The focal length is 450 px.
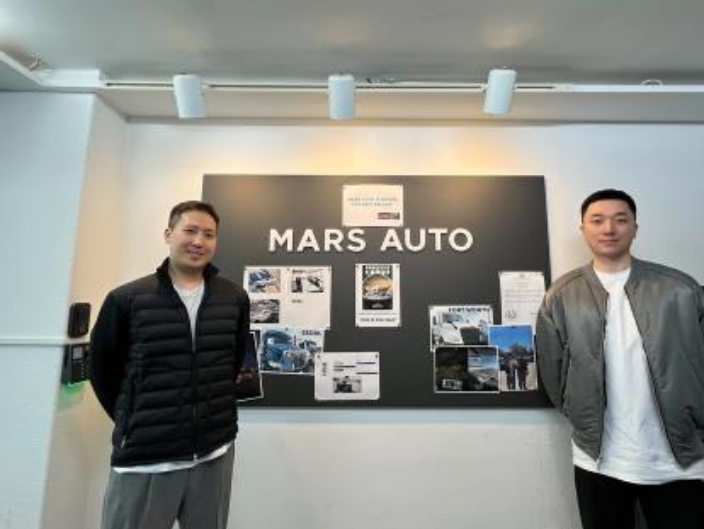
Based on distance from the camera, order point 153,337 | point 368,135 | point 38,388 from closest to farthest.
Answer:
point 153,337 → point 38,388 → point 368,135

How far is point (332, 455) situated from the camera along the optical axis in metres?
2.20

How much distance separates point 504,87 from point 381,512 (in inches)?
79.4

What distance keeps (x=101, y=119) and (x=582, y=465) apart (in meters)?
2.67

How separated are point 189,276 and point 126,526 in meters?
0.87

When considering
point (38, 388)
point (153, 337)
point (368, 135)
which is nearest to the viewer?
point (153, 337)

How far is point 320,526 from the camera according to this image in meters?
2.17

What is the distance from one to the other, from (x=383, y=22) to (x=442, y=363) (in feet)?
5.05

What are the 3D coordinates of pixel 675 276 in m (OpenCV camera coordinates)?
(1.36, 0.05, 1.80)

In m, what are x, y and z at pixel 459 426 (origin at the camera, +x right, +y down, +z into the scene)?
(0.53, 0.78, 2.18)

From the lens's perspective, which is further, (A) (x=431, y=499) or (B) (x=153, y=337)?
(A) (x=431, y=499)

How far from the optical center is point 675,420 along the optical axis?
163 centimetres

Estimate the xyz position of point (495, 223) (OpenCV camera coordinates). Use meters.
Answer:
(0.74, -0.21, 2.26)

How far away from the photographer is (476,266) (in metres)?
2.23

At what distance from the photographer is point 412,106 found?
2183mm

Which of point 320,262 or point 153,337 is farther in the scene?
point 320,262

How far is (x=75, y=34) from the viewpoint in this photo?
6.00ft

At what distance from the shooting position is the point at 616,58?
1.85 metres

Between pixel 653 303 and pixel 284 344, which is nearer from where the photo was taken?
pixel 653 303

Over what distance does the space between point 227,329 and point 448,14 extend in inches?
57.1

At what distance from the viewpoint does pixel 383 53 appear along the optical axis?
1867 millimetres

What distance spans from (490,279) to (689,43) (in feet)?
4.26

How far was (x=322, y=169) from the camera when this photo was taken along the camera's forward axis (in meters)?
2.36
